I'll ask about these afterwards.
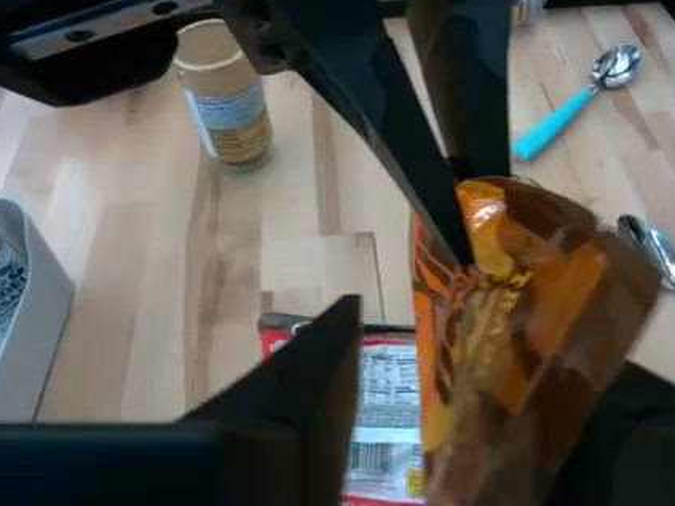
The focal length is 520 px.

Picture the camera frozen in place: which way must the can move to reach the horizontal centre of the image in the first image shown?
right
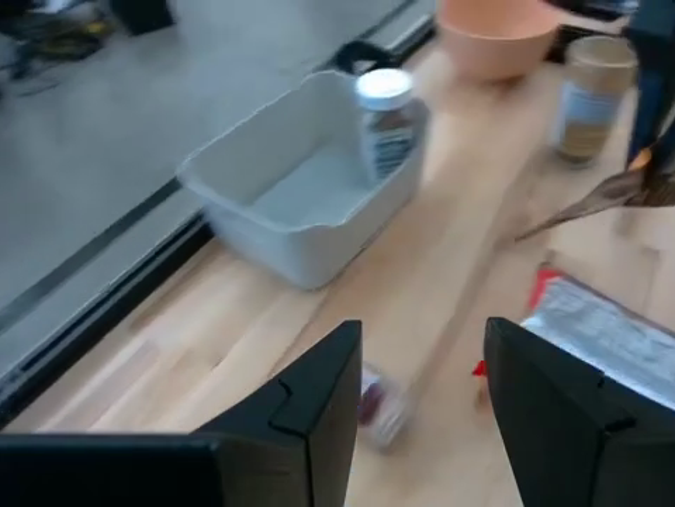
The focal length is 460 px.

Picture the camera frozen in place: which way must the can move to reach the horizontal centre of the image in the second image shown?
left
